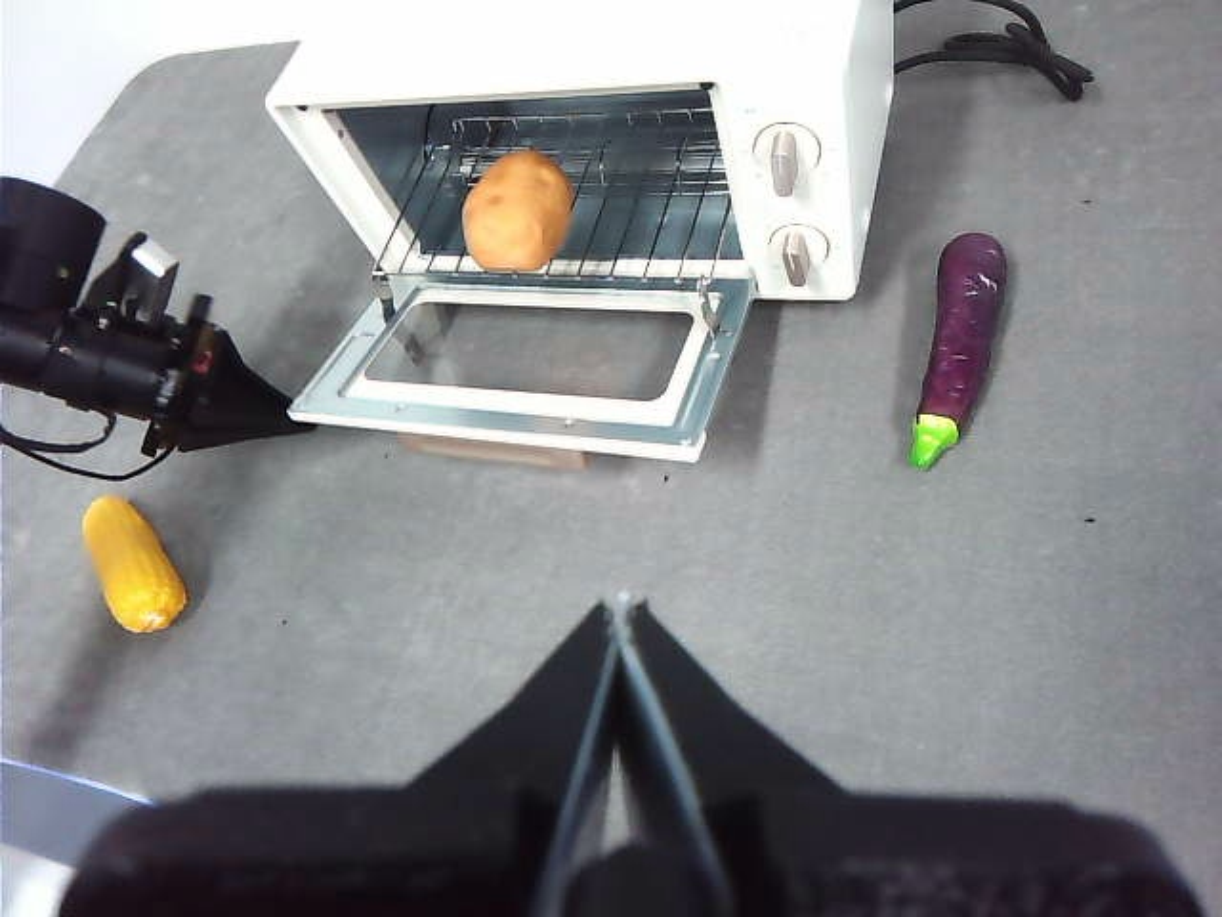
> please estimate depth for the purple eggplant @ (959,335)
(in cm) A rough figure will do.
Roughly 53 cm
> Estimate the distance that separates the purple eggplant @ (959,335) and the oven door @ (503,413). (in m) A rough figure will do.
Roughly 0.29 m
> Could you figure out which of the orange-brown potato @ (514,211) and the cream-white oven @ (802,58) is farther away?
The orange-brown potato
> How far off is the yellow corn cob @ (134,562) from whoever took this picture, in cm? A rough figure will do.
Roughly 60 cm
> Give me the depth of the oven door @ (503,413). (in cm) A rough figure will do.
Roughly 57 cm
